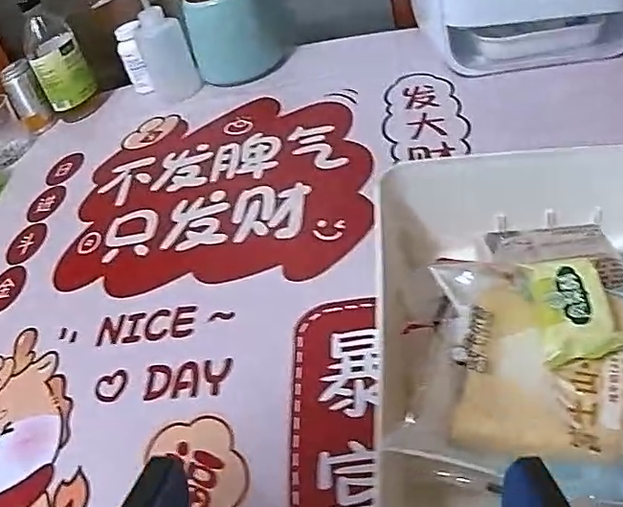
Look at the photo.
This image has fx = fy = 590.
Question: What's the distance to pixel (111, 123) from the camera position?
1) 1.085 m 2) 1.558 m 3) 0.755 m 4) 0.526 m
Answer: 3

Question: Need depth of pixel (255, 246) from the camera.
1) 0.241 m 2) 0.506 m
Answer: 2

Question: Check whether pixel (516, 58) lies at a greater depth than pixel (380, 346).
1) Yes 2) No
Answer: 1

Question: need distance pixel (516, 58) to pixel (414, 352)
1) 0.398 m 2) 0.204 m
Answer: 1

Question: So how far away from us is pixel (607, 389) in this picture?
1) 0.471 m 2) 0.261 m
Answer: 2

Question: Kindly provide the distance between pixel (255, 246) and pixel (382, 474).
1) 0.288 m 2) 0.200 m 3) 0.416 m
Answer: 1

Question: How far does pixel (382, 474) lie from the point of view of this shot?
1) 0.249 m 2) 0.164 m 3) 0.377 m
Answer: 1

